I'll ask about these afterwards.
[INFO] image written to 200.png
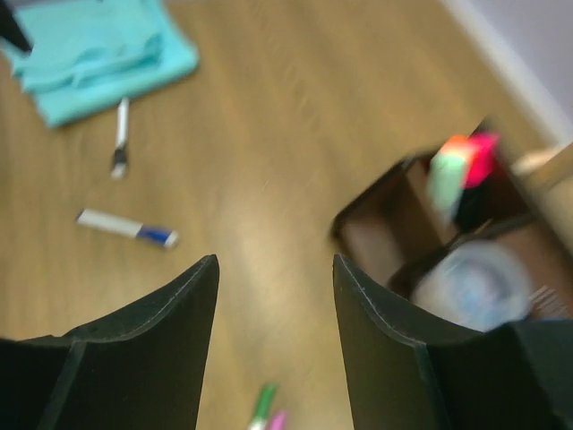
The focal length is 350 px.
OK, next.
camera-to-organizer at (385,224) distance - 0.350 metres
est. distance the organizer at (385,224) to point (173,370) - 0.289 metres
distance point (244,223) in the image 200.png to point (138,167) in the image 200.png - 0.147 metres
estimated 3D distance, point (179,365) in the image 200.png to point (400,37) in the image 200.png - 0.595 metres
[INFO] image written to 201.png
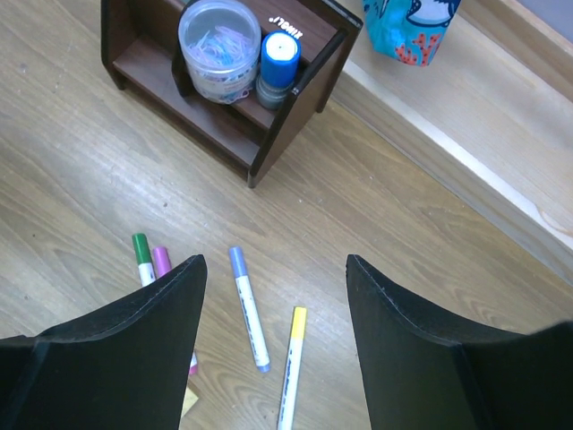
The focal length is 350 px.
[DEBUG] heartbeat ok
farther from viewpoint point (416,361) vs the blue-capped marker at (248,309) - the blue-capped marker at (248,309)
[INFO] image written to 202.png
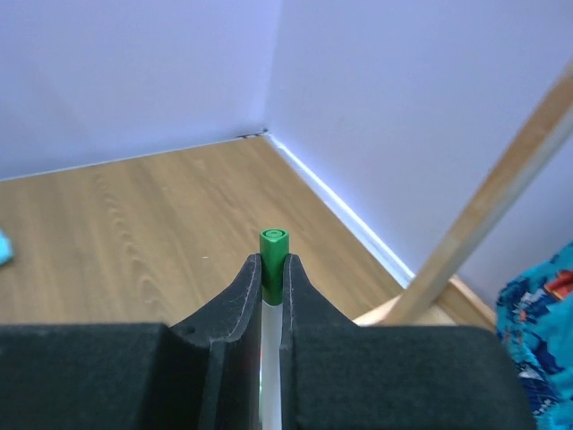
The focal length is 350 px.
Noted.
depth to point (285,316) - 0.085 metres
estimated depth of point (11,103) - 0.497 metres
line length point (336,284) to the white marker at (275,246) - 0.365 metres
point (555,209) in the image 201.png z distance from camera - 0.426 metres
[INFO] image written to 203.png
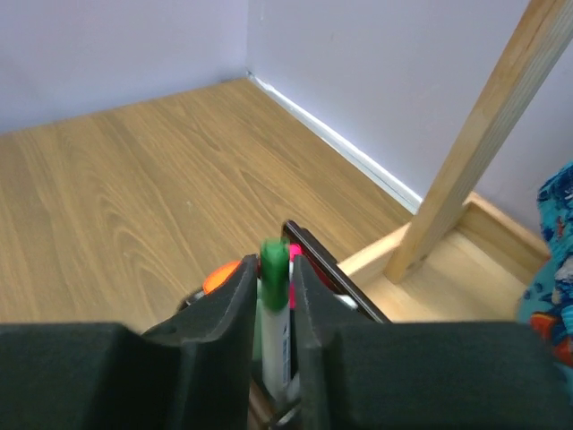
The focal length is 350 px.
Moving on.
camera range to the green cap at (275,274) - 0.139 metres
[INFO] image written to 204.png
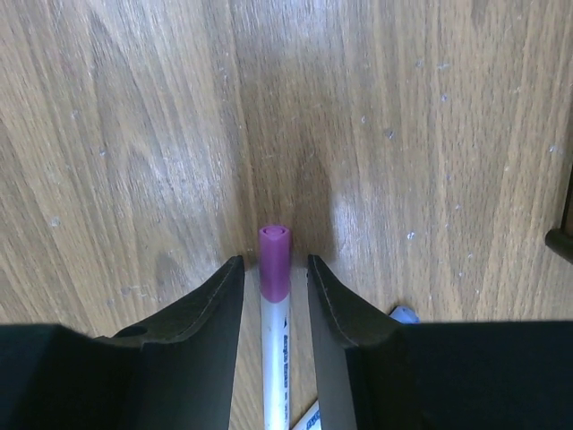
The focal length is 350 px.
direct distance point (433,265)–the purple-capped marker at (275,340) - 0.079 metres
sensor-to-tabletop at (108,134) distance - 0.131 metres
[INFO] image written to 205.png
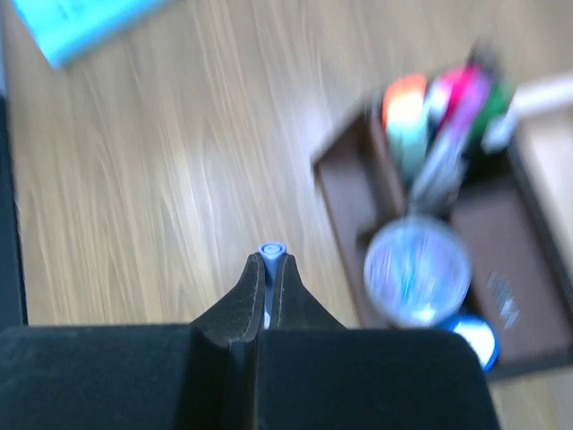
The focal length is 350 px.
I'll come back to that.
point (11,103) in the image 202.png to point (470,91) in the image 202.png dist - 0.612 metres
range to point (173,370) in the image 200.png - 0.092 metres
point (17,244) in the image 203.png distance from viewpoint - 0.358 metres
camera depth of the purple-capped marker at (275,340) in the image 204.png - 0.159 metres
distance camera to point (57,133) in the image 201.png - 0.358 metres
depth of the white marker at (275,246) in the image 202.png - 0.137 metres
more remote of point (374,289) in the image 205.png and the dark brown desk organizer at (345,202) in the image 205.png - the dark brown desk organizer at (345,202) in the image 205.png
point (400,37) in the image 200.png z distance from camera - 0.550 metres
